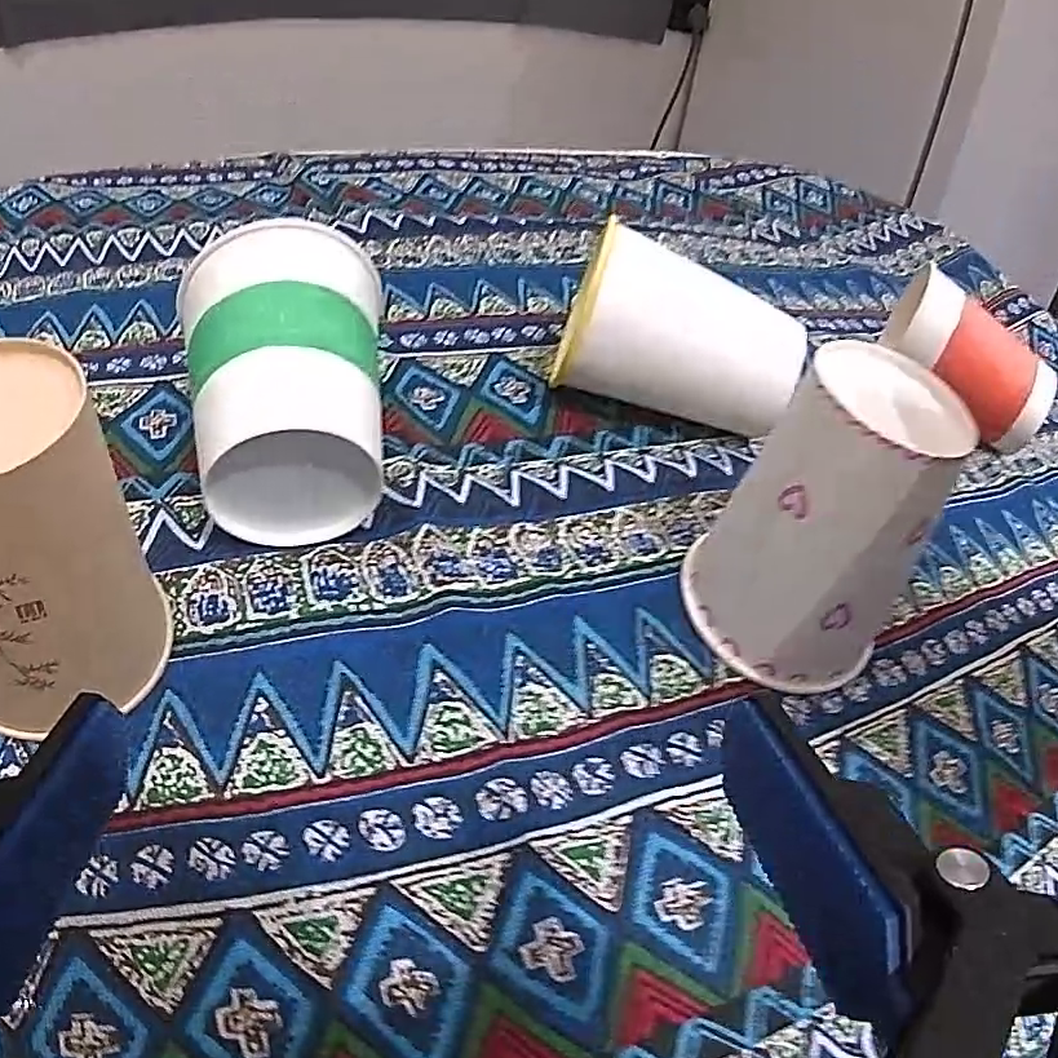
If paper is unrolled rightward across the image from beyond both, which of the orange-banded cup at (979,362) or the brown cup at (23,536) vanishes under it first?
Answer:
the brown cup
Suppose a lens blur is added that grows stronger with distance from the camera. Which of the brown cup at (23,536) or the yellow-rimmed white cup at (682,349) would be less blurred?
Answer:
the brown cup
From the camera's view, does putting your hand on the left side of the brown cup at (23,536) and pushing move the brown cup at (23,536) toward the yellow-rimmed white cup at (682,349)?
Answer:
yes
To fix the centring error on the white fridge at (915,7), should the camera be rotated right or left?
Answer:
right
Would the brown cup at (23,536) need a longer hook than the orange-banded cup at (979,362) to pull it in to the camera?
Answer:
no
